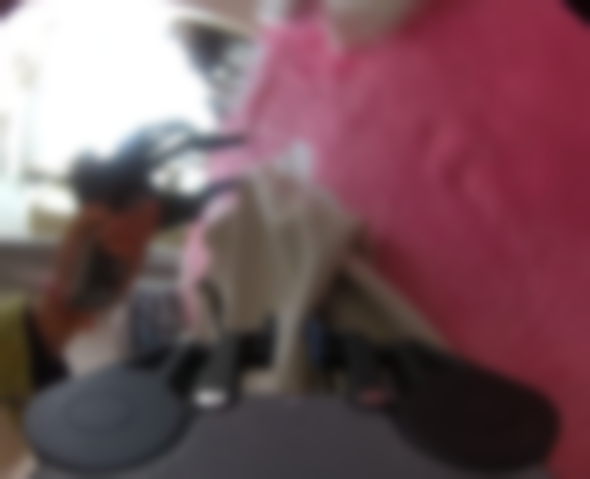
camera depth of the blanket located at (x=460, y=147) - 12.2 centimeters.
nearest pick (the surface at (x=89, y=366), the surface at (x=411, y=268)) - The surface at (x=411, y=268).
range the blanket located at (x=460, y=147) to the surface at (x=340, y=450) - 14.9 centimeters.
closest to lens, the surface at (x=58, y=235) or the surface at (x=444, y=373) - The surface at (x=444, y=373).
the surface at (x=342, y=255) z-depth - 14.0 centimeters.
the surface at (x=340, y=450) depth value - 4.1 centimeters.
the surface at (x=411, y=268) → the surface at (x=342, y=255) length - 4.3 centimeters.
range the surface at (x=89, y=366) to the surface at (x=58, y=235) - 100.6 centimeters.
